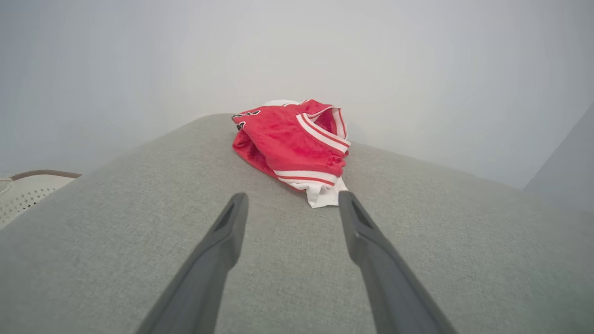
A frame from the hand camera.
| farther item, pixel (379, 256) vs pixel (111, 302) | pixel (111, 302) |
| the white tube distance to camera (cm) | White tube not found |
